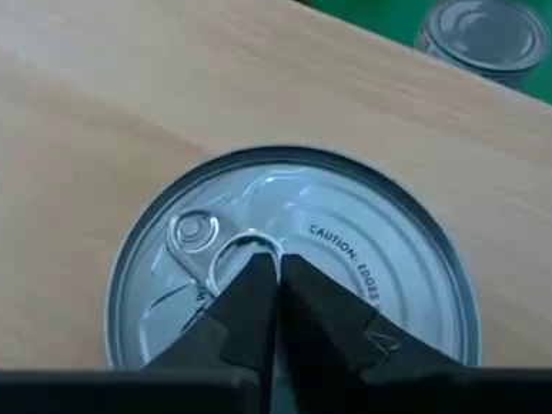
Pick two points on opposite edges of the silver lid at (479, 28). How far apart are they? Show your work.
True span: about 8.2 cm
Endpoints: (431, 12), (547, 51)
Apparent span = sqrt((547 - 431)^2 + (51 - 12)^2) = 122 px
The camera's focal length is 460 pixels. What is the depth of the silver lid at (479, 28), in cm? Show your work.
Depth = focal length * true span / apparent span = 460 * 8.2 / 122 = 30.9 cm
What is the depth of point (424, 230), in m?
0.127
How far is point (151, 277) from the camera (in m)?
0.119
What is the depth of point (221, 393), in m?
0.035
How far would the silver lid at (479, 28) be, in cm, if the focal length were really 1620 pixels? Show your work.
Depth = focal length * true span / apparent span = 1620 * 8.2 / 122 = 108.9 cm
